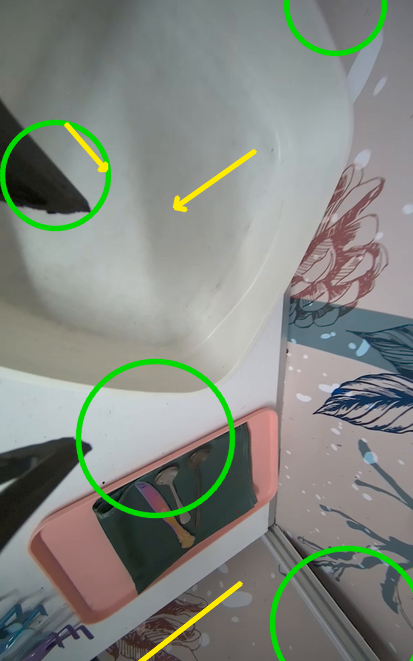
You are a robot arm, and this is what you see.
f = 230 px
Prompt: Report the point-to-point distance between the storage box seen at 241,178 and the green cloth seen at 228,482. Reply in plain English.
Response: Close to 501 millimeters.

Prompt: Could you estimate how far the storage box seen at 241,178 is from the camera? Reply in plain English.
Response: 285 millimeters or so.

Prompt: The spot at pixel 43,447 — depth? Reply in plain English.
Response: Estimated at 89 millimeters.

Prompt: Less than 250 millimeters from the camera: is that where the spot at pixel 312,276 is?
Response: Nope.

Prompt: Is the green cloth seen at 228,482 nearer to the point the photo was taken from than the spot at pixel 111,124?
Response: Nope.

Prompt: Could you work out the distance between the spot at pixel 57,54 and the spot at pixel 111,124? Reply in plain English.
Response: Best guess: 51 millimeters.

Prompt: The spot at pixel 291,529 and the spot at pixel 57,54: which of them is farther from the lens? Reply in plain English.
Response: That would be the spot at pixel 291,529.

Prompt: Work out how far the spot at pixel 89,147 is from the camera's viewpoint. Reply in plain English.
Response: Somewhere near 209 millimeters.

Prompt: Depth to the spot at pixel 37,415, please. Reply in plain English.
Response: I'd estimate 252 millimeters.

